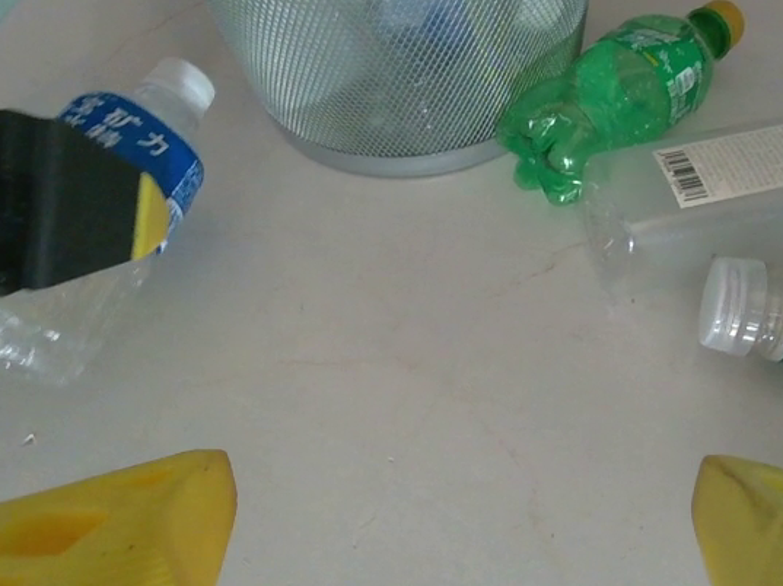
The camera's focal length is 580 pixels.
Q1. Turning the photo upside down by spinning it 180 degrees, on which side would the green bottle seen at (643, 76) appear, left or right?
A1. Left.

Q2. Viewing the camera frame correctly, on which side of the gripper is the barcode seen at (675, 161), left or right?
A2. Right.

